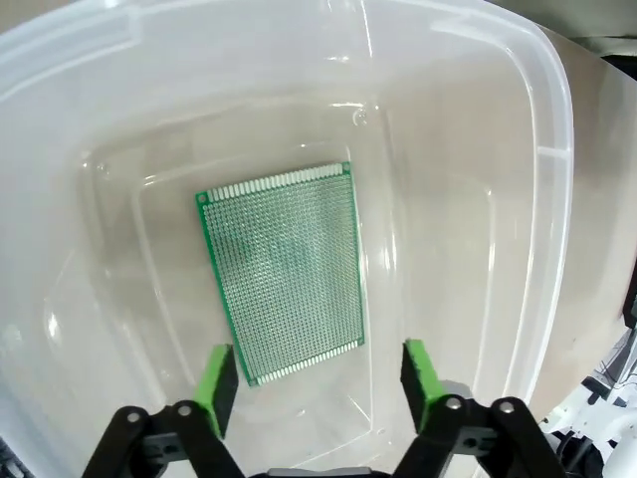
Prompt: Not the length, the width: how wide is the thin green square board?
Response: I'd put it at 81 mm.

